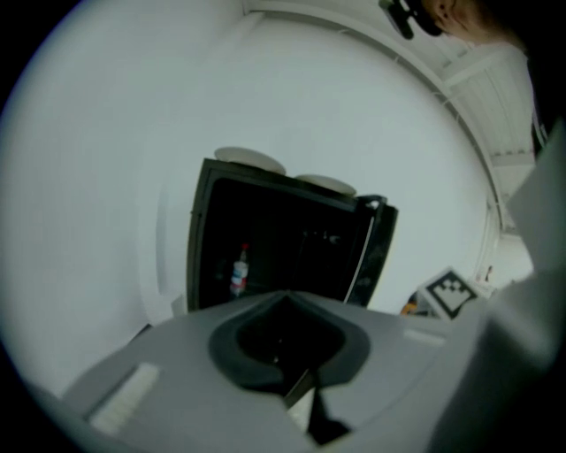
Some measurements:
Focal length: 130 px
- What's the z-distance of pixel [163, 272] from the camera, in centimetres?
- 58 centimetres.
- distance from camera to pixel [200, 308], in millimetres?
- 256 millimetres.
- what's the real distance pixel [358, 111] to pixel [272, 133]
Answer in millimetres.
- 517 millimetres.
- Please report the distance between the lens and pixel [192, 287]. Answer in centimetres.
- 24 centimetres.
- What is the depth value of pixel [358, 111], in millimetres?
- 545 millimetres.
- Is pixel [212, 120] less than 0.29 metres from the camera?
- No.
